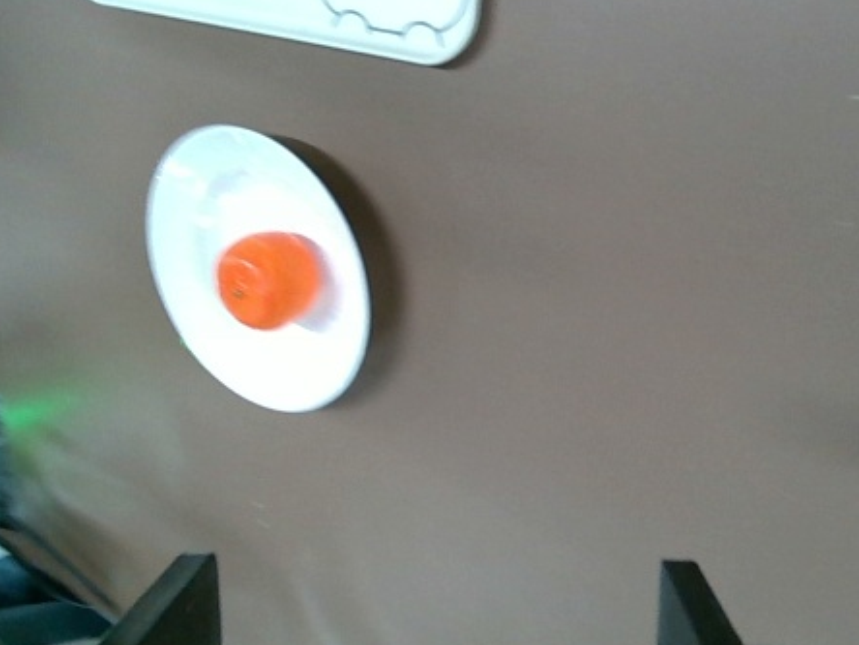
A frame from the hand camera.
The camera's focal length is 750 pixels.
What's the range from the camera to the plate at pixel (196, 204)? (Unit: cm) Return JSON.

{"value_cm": 59.9}

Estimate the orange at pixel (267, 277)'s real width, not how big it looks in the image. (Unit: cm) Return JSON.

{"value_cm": 7.8}

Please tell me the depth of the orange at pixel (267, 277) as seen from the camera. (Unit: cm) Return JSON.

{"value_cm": 53.5}

